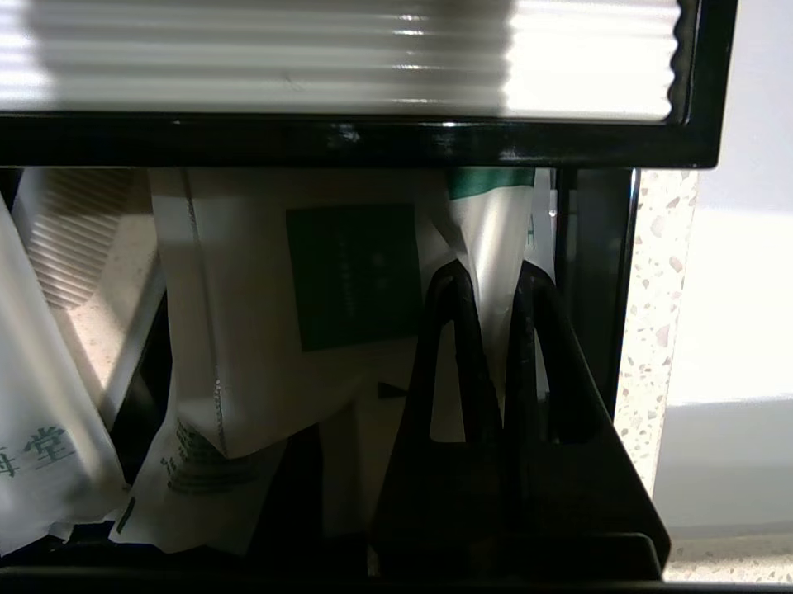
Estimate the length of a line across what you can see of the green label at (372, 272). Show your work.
True span ≈ 2.8 cm
Edges: (294, 281), (418, 268)
Span in pixels = sqrt((418 - 294)^2 + (281 - 268)^2) = 125 px
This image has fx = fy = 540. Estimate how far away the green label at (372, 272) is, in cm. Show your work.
Depth = focal length * true span / span in pixels = 540 * 2.8 / 125 = 12.1 cm
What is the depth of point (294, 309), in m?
0.124
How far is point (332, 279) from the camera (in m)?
0.122
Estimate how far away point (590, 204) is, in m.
0.118
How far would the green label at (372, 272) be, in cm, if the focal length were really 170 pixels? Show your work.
Depth = focal length * true span / span in pixels = 170 * 2.8 / 125 = 3.8 cm
